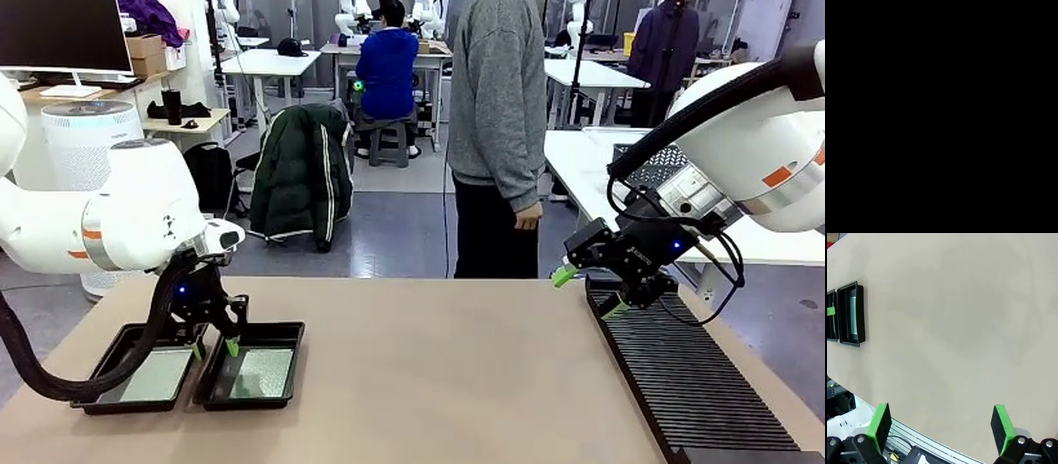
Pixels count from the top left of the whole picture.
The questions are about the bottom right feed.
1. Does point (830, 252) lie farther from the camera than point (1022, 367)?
Yes.
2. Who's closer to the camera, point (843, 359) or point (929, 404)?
Point (929, 404).
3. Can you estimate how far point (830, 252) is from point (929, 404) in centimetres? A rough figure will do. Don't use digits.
Seventy-four centimetres.
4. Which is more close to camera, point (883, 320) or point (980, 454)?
Point (980, 454).
